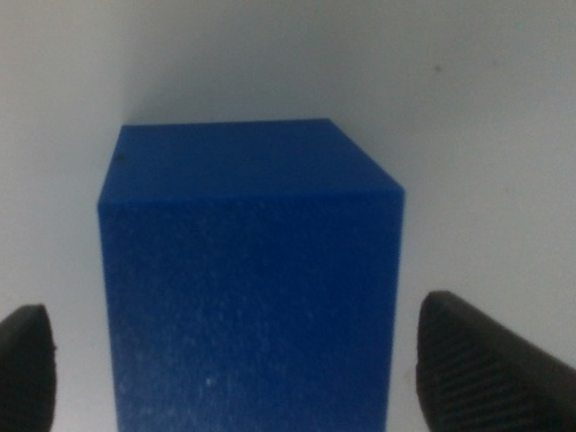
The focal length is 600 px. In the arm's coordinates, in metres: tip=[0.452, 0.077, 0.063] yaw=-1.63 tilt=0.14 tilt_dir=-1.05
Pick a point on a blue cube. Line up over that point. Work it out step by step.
Blue cube: pixel (251, 208)
Going straight down, the gripper lands at: (240, 350)
Gap right in the picture ≈ 0.003 m
Gap up in the picture ≈ 0.029 m
Picture right, in the arm's axes = (cos(yaw), sin(yaw)) = (cos(-1.63), sin(-1.63)) = (-0.059, -0.998)
Picture up, in the arm's axes = (-sin(yaw), cos(yaw)) = (0.998, -0.059)
Move = gap right · picture right + gap up · picture up = 0.003 · (-0.059, -0.998) + 0.029 · (0.998, -0.059) = (0.029, -0.005) m
New position = tip + move = (0.452, 0.077) + (0.029, -0.005) = (0.481, 0.072) m
Distance to move = √(0.029² + (-0.005)²) = 0.029 m
Lined up already (within 0.02 m)? 0.029 ≥ 0.02, so no
